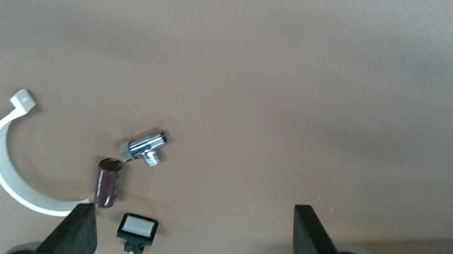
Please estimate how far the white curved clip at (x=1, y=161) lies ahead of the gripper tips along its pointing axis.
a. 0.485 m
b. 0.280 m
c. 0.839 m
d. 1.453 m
b
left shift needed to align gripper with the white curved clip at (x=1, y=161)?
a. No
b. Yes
b
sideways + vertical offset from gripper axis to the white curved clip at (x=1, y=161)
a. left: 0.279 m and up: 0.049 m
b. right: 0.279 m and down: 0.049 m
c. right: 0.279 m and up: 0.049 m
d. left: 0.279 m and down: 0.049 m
d
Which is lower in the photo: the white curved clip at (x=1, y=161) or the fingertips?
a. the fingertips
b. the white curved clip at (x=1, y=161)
a
